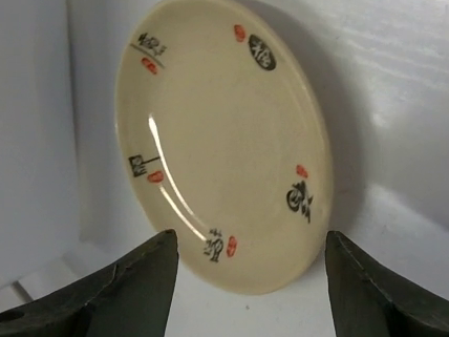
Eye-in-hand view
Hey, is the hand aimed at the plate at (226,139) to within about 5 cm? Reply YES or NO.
YES

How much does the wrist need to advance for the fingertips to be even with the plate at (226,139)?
Approx. 0.073 m

